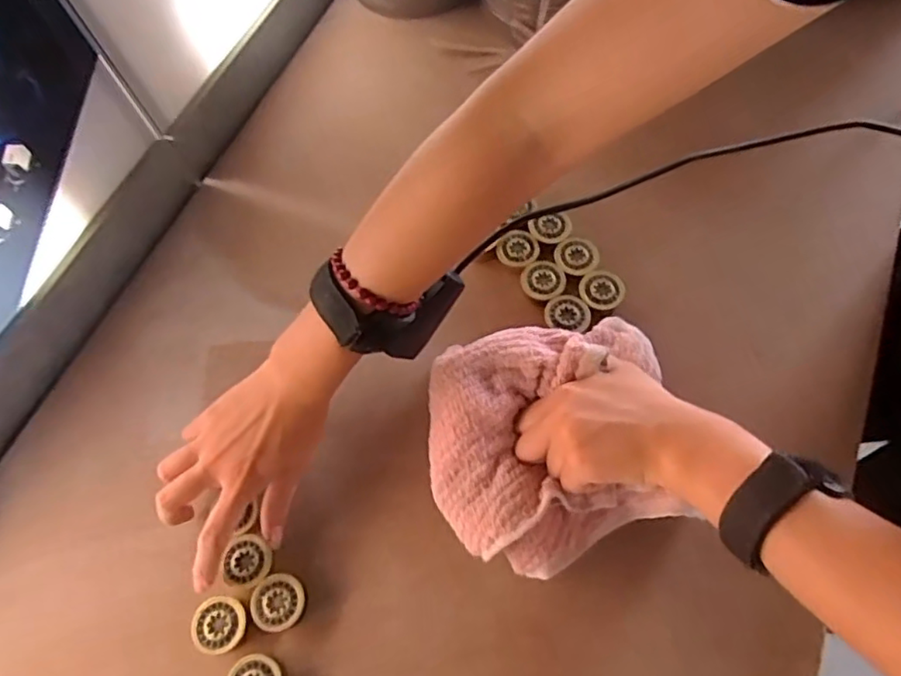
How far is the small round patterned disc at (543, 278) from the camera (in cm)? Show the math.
Edge pixels: (520, 281), (566, 281)
Actual size: about 3.7 cm
Size in pixels = 566 - 520 = 46 px
Focal length: about 620 px
Distance = focal length * actual size / size in pixels = 620 * 3.7 / 46 = 49.9 cm
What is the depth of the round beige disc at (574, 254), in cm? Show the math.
Edge pixels: (553, 256), (599, 256)
Actual size: about 3.7 cm
Size in pixels = 599 - 553 = 46 px
Distance = focal length * actual size / size in pixels = 620 * 3.7 / 46 = 49.9 cm
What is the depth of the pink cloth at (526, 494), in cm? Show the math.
Edge pixels: (493, 333), (554, 577)
Actual size: about 16.7 cm
Size in pixels = sqrt((554 - 493)^2 + (577 - 333)^2) = 252 px
Distance = focal length * actual size / size in pixels = 620 * 16.7 / 252 = 41.1 cm
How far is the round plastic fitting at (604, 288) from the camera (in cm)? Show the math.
Edge pixels: (578, 290), (625, 290)
Actual size: about 3.8 cm
Size in pixels = 625 - 578 = 47 px
Distance = focal length * actual size / size in pixels = 620 * 3.8 / 47 = 50.1 cm
